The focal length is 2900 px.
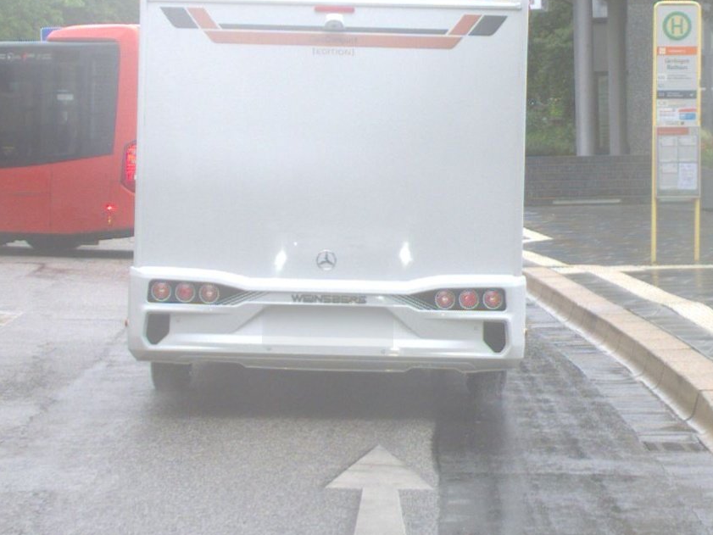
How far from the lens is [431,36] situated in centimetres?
1608

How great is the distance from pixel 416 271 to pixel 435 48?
1235 mm

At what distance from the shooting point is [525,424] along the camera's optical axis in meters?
15.9

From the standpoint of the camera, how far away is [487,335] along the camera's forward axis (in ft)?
52.8

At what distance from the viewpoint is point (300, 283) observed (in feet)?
52.9

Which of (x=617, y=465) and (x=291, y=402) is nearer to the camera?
(x=617, y=465)

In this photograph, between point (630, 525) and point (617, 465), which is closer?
point (630, 525)

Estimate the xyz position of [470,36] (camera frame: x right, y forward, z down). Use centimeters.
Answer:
(63, 1606, -127)

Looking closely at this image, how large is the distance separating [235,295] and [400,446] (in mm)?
1266

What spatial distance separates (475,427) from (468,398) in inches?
144

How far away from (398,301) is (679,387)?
10.9 feet

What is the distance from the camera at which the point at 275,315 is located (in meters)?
16.1

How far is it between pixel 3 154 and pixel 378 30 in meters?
23.7

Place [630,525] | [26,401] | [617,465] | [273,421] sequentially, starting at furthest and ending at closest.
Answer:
[26,401], [273,421], [617,465], [630,525]

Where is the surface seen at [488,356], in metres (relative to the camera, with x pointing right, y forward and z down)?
(0.73, 16.09, 0.49)

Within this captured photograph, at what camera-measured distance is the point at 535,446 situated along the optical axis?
16.0m

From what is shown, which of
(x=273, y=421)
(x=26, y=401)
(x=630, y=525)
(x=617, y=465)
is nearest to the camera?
(x=630, y=525)

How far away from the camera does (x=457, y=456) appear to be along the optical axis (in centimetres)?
1607

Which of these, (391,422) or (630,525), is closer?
(630,525)

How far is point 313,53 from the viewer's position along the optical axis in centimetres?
1611

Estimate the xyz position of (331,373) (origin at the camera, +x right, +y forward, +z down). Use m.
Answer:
(-0.14, 16.12, 0.58)

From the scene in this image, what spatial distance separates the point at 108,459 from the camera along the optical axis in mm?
14261

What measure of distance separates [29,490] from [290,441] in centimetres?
317
